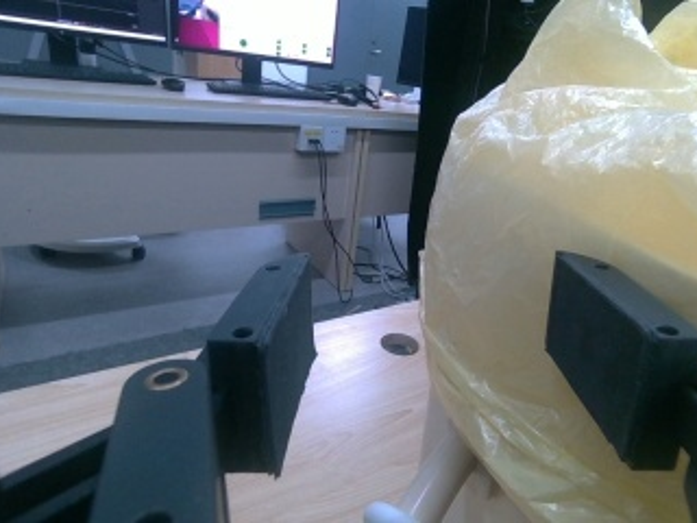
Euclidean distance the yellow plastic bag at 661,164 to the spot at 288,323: 77 mm
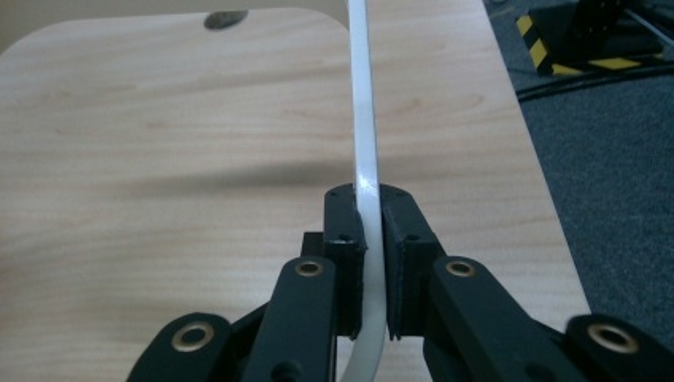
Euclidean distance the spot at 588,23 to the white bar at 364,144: 1318 mm
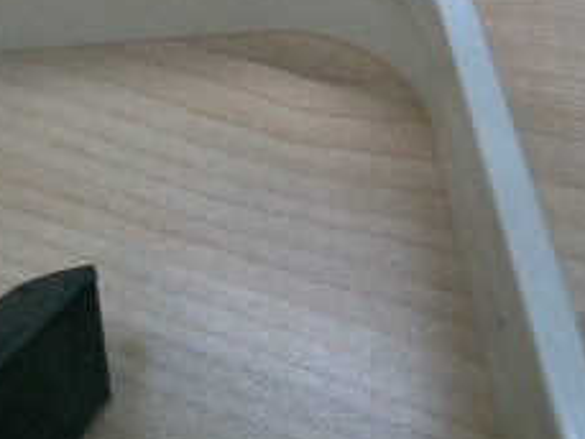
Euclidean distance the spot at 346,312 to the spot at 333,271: 9 mm
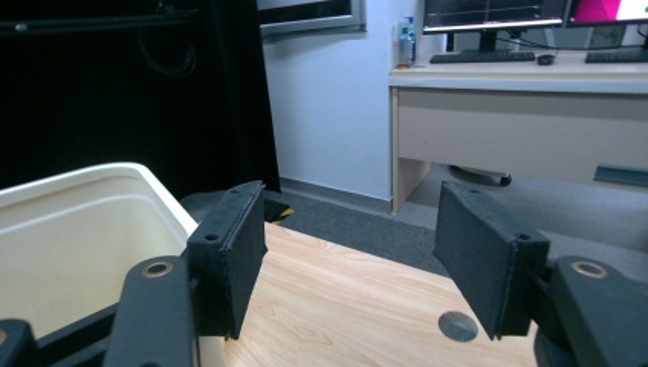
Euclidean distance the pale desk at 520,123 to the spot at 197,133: 1423 mm
